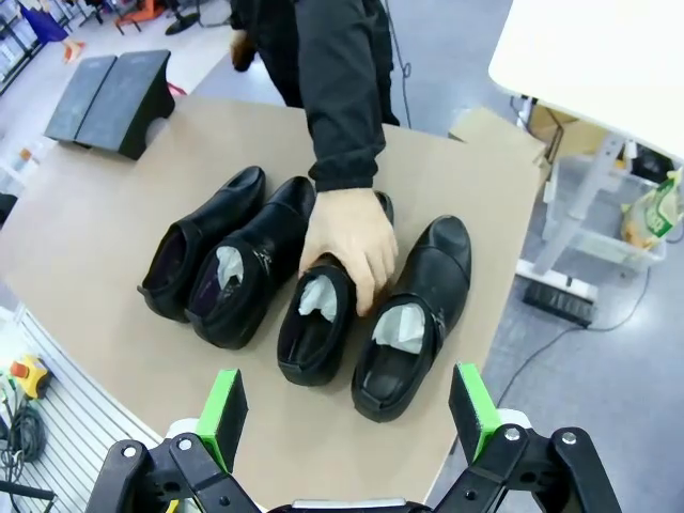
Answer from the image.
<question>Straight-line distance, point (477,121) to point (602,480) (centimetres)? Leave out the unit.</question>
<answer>159.6</answer>
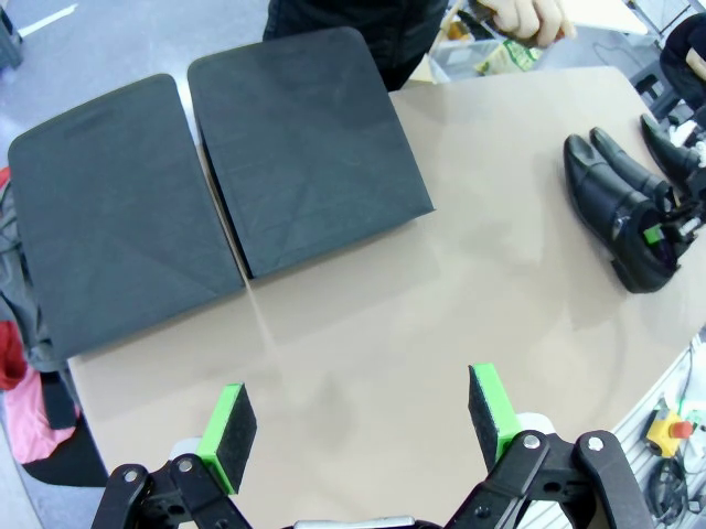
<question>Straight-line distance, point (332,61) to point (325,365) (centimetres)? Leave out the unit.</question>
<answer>34.6</answer>
